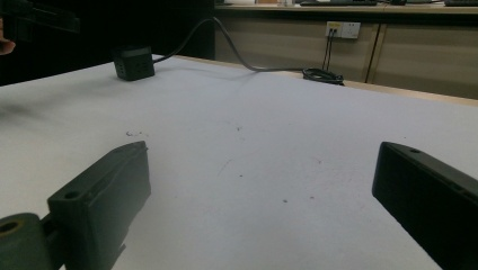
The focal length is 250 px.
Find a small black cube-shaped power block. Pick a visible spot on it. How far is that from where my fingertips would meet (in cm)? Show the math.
Where the fingertips would meet: at (257, 149), depth ≈ 11.2 cm
Small black cube-shaped power block: at (132, 56), depth ≈ 45.6 cm
Ahead = object depth - fingertip depth = 45.6 - 11.2 = 34.4 cm
Right of the fingertips ≈ -20.7 cm
Down from the fingertips ≈ -15.2 cm
Straight-line distance = √(ahead² + right² + down²) = √(34.4² + (-20.7)² + (-15.2)²) = 42.9 cm
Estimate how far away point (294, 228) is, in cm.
16.9
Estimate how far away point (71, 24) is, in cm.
31.8
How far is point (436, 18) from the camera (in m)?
1.14
